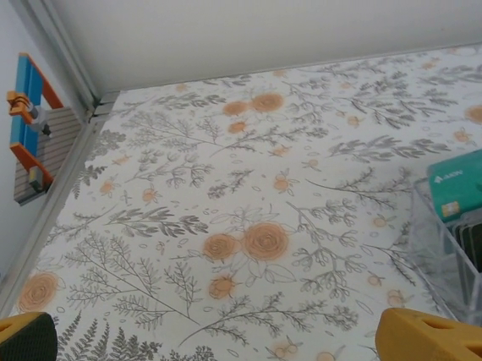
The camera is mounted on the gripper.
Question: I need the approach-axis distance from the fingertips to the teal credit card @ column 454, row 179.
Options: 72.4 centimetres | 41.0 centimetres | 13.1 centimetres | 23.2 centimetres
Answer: 13.1 centimetres

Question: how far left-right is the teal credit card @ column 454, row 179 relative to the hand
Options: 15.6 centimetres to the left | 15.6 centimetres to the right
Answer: 15.6 centimetres to the right

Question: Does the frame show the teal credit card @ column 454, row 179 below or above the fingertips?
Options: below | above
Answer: above

